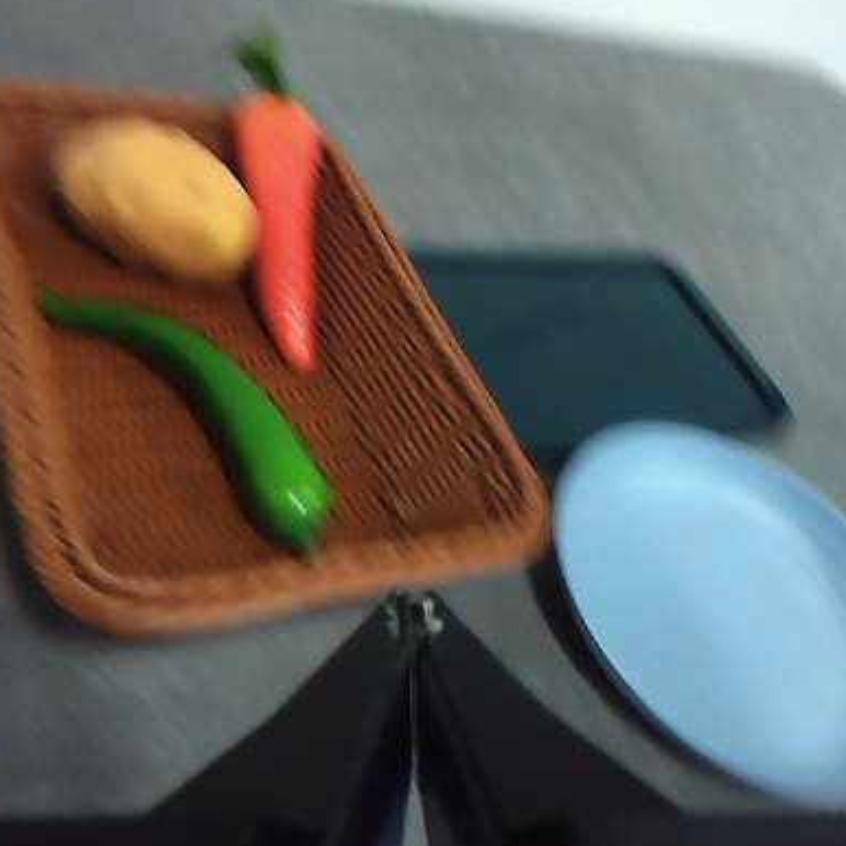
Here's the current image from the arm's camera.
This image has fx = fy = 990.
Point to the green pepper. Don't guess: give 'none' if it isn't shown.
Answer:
column 211, row 402
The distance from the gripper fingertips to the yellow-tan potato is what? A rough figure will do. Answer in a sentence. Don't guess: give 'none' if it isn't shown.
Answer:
Measured from the fingertips, the yellow-tan potato is 35 cm away.
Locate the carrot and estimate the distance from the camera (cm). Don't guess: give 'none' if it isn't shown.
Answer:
column 281, row 204, 47 cm
